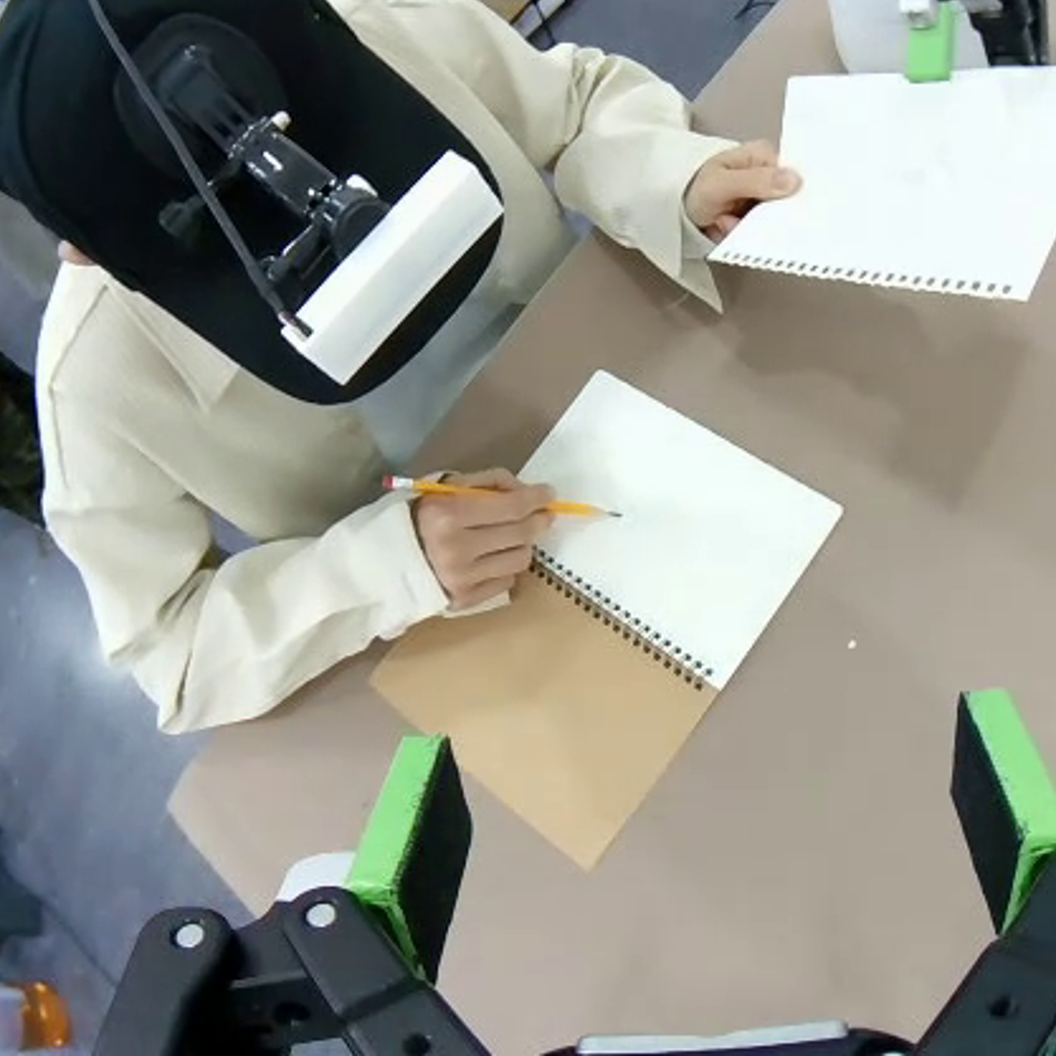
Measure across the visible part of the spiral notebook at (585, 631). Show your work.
True size ≈ 27.4 cm
Endpoints: (479, 778), (725, 440)
Apparent size = √((725 − 479)² + (778 − 440)²) = 418 px
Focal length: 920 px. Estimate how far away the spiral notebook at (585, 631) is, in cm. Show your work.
Distance from the camera = focal length × true size / apparent size = 920 × 27.4 / 418 = 60.3 cm
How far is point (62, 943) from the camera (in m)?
1.440
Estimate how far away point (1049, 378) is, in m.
0.570
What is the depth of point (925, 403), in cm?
58.6
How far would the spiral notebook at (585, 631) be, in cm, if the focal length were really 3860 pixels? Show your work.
Distance from the camera = focal length × true size / apparent size = 3860 × 27.4 / 418 = 253.0 cm
